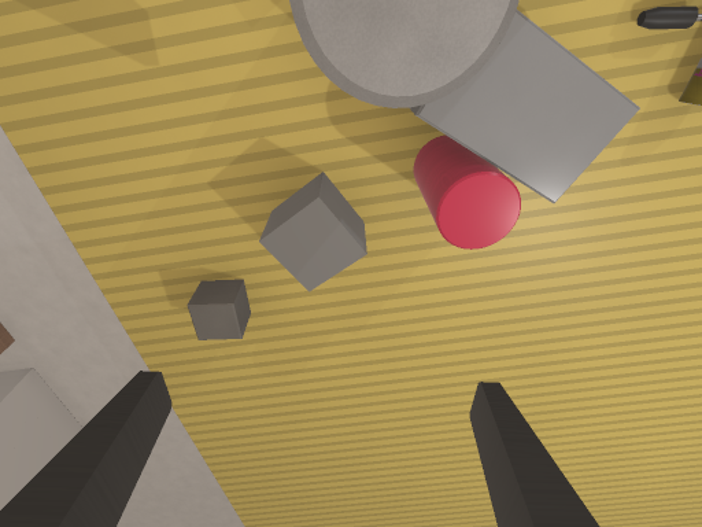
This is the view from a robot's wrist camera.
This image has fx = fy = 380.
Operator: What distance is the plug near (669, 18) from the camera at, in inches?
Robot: About 7.9 inches
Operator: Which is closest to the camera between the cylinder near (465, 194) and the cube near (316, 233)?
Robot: The cylinder
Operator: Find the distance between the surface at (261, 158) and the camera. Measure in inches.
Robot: About 9.8 inches
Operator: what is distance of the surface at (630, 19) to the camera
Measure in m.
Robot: About 0.211 meters
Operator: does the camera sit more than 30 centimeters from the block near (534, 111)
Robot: No
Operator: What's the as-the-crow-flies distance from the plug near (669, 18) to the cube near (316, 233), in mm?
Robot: About 222 millimeters
